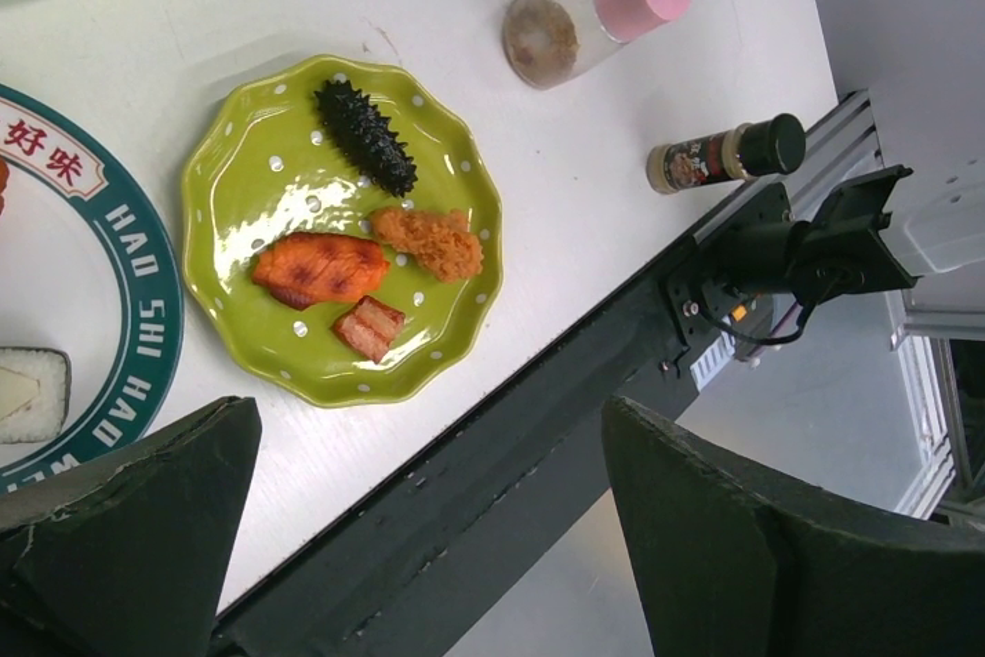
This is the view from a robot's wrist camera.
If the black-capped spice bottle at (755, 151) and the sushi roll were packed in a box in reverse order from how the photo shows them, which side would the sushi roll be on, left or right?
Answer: right
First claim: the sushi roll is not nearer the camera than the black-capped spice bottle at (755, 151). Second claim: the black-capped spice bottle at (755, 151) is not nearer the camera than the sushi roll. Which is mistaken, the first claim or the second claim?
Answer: the first claim
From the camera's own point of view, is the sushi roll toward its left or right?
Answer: left
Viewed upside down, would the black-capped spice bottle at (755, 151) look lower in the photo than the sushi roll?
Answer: yes
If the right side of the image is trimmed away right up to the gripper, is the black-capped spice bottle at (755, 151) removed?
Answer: yes
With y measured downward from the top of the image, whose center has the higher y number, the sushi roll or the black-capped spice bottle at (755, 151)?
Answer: the sushi roll
